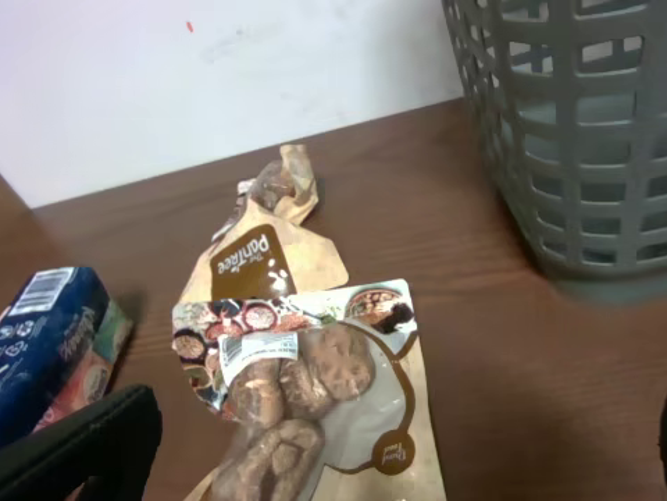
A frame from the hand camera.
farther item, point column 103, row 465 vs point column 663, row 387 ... Point column 663, row 387.
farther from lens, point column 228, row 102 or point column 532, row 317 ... Point column 228, row 102.
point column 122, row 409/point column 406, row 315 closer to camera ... Point column 122, row 409.
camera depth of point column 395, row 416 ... 0.255 m.
